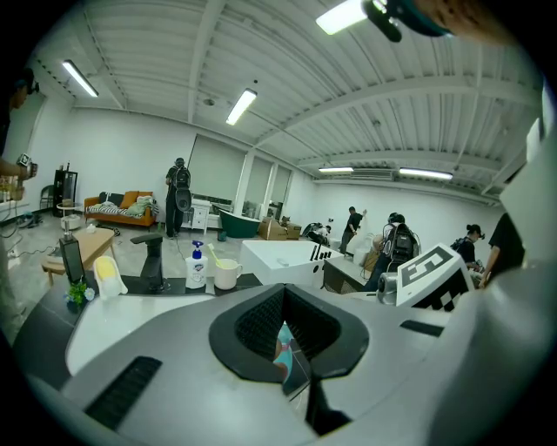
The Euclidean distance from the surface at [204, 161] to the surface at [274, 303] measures 13.5 ft.
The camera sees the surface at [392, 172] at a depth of 9.4 ft.
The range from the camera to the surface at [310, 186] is 16.1 ft.
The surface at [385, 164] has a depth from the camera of 9.0 ft.
